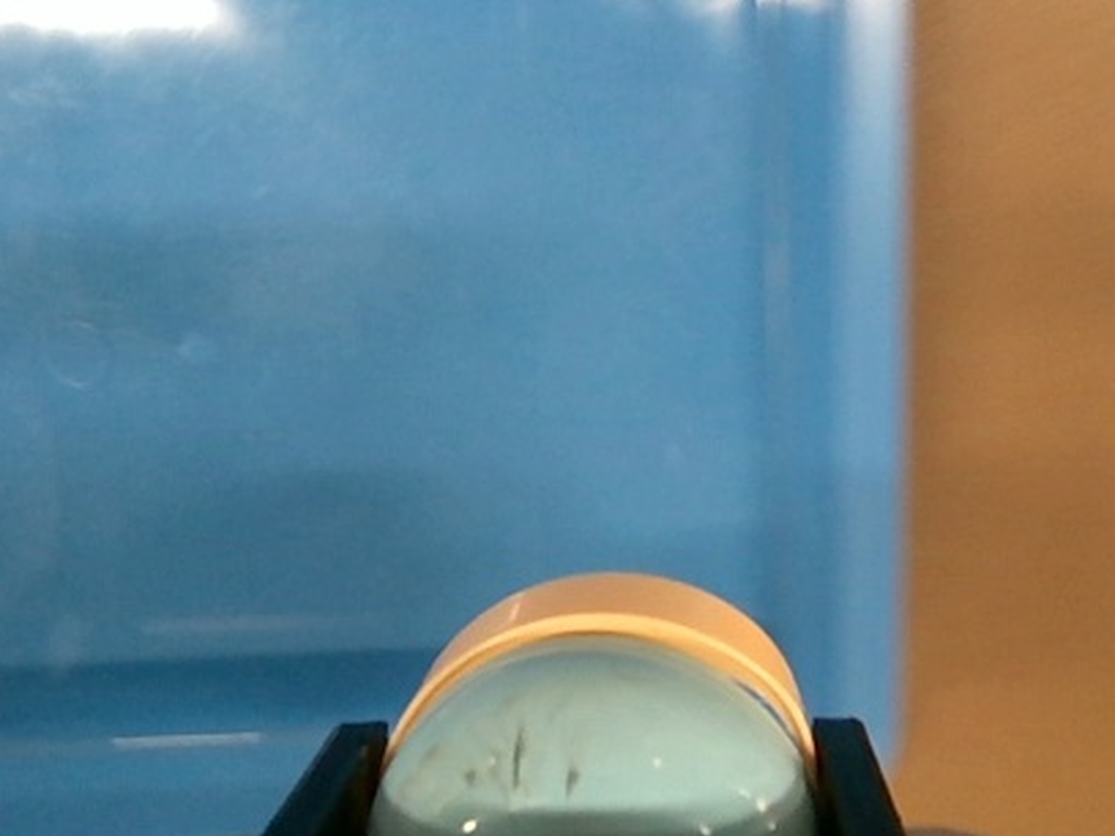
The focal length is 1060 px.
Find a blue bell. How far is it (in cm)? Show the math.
Location: (594, 769)
Opposite edges: (375, 801), (813, 801)
Span in the image = 813 - 375 = 438 px
Physical span ≈ 5.3 cm
Distance from the camera = focal length · physical span / span in the image = 1060 · 5.3 / 438 = 12.8 cm
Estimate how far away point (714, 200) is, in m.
0.252
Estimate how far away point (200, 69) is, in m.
0.242
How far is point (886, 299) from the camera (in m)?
0.231
